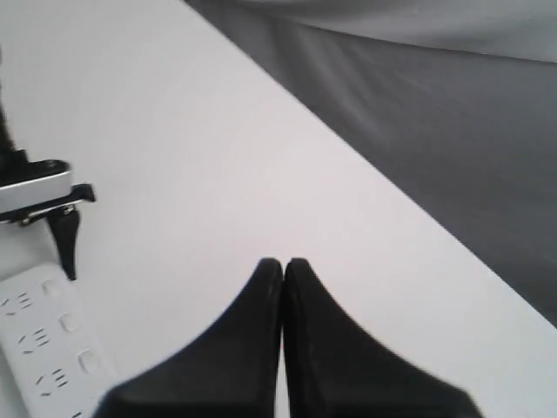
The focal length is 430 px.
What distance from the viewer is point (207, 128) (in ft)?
2.117

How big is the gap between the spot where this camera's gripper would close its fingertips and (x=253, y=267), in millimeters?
398

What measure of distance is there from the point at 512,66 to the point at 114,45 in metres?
0.821

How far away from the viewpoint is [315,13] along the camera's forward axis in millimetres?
1251

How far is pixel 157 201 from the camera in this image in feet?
1.786

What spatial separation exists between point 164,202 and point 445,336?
376mm

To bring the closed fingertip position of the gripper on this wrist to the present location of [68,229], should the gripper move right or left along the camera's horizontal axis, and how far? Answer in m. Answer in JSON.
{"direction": "left", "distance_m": 0.207}

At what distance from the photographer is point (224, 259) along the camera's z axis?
1.679 ft

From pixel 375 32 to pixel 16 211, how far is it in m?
1.005

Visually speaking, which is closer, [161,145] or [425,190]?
[161,145]

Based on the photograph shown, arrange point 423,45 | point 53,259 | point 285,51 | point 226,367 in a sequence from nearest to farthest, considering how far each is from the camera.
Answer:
point 226,367 < point 53,259 < point 423,45 < point 285,51

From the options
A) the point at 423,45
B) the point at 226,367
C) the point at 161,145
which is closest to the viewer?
the point at 226,367

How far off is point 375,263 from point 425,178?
796mm

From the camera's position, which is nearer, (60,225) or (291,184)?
(60,225)

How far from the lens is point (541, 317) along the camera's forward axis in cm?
54.9

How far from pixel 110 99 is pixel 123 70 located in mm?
74

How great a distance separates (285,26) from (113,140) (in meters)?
0.924

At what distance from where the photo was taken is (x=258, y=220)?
556mm

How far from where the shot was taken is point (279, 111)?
0.706 meters

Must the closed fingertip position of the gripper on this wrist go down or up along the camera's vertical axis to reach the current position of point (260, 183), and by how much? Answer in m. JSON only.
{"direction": "up", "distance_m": 0.045}

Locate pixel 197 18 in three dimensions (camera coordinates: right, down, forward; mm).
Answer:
(-154, -329, 825)

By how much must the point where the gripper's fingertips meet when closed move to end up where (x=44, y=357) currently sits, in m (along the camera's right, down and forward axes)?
(-0.206, 0.113, 0.261)

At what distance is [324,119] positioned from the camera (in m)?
1.450

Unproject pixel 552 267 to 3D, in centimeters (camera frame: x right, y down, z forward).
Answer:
(70.5, 19.7, 111.2)

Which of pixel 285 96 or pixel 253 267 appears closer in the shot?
pixel 253 267

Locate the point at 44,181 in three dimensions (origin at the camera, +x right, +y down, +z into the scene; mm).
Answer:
(-187, -8, 348)

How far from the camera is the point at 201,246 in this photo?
51.7 cm
